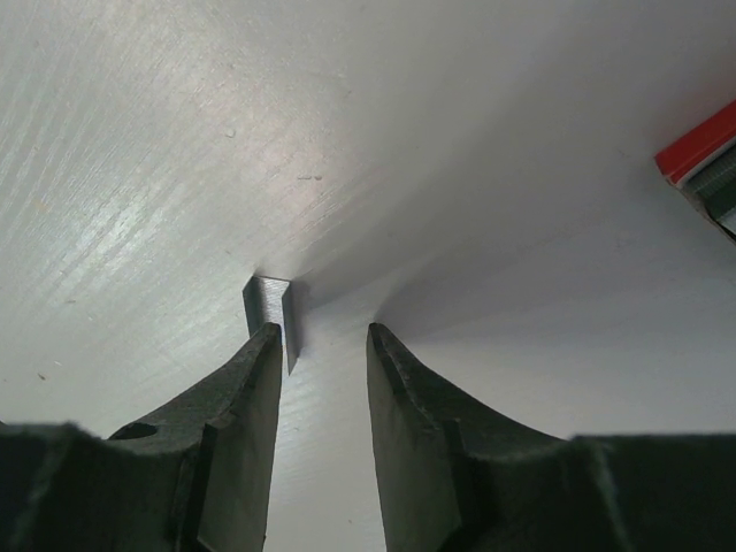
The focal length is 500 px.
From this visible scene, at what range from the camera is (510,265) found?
0.128 m

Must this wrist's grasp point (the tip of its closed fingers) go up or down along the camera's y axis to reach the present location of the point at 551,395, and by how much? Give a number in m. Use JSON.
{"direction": "down", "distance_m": 0.018}

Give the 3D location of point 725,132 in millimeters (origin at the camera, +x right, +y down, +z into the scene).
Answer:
(64, -26, 94)

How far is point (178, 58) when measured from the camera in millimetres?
113

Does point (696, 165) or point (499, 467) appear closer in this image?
point (499, 467)

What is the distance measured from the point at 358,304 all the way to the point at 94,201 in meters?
0.086

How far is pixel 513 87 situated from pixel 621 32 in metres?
0.020

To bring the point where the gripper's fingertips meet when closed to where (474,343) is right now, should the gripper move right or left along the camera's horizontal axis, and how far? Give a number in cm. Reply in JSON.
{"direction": "right", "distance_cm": 4.4}

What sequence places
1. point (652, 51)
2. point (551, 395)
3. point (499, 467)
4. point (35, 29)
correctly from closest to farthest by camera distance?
point (499, 467) < point (652, 51) < point (35, 29) < point (551, 395)

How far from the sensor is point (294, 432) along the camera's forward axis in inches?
7.62

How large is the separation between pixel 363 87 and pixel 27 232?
12.9 cm

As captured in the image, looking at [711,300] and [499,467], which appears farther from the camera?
[711,300]

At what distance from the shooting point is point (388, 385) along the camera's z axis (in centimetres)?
9.9

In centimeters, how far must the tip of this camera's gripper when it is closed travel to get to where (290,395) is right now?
4.3

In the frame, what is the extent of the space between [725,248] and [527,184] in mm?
45

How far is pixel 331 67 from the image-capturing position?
107 mm

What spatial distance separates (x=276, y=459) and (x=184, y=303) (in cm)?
8.6

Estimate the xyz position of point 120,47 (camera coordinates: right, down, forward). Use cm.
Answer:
(-6.0, -5.5, 11.4)

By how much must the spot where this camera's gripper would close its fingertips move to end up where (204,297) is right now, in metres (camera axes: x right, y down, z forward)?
(-0.040, -0.010, 0.010)

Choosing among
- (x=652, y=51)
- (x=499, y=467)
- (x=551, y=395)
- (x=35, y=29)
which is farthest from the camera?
(x=551, y=395)

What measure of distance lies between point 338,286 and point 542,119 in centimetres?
6.9

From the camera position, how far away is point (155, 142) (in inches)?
5.01

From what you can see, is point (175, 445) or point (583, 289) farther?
point (583, 289)

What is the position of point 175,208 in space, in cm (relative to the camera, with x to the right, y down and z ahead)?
(-5.6, -2.0, 14.0)

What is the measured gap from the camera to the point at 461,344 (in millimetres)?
148

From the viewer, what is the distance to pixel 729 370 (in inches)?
5.25

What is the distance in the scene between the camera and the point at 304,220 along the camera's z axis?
133mm
